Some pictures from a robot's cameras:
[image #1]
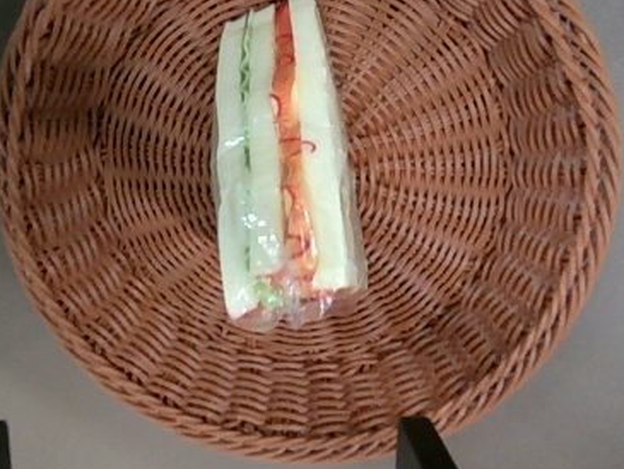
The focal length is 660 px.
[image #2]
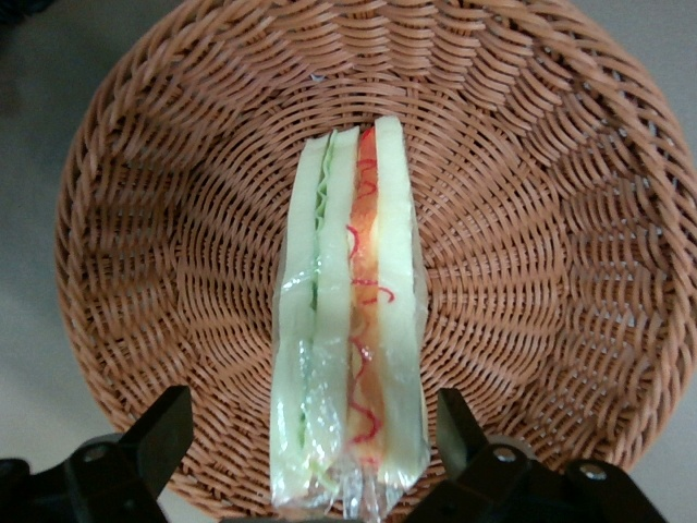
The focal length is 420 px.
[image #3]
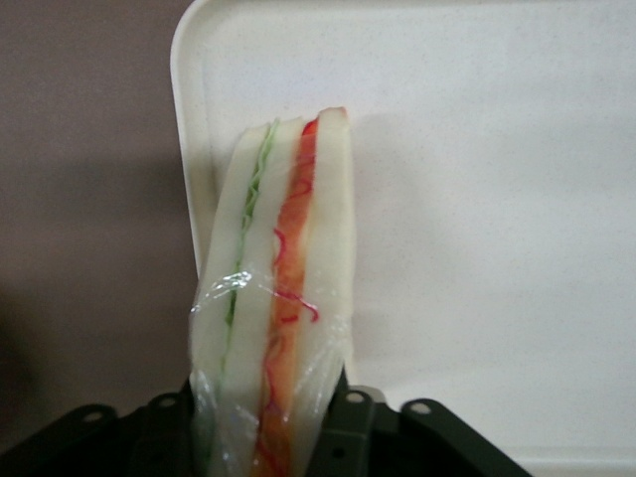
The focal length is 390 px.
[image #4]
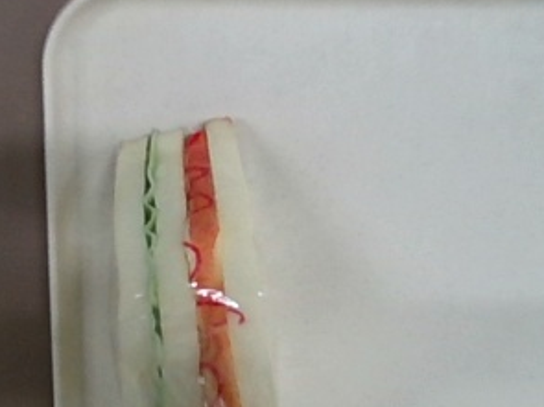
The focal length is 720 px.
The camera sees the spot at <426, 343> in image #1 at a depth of fourteen inches.
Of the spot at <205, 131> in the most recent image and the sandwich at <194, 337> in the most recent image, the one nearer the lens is the sandwich at <194, 337> in the most recent image.
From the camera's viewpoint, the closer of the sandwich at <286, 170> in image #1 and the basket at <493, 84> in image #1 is the sandwich.
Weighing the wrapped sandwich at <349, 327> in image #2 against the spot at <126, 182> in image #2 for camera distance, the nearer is the wrapped sandwich at <349, 327> in image #2.
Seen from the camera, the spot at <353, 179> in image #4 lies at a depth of twelve inches.
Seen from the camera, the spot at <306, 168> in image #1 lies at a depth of ten inches.
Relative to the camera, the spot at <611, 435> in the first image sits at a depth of fifteen inches.
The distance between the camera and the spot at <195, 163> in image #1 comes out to fourteen inches.
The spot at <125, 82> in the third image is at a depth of seven inches.
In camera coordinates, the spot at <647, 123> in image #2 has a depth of six inches.
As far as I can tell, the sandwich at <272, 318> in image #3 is five inches from the camera.
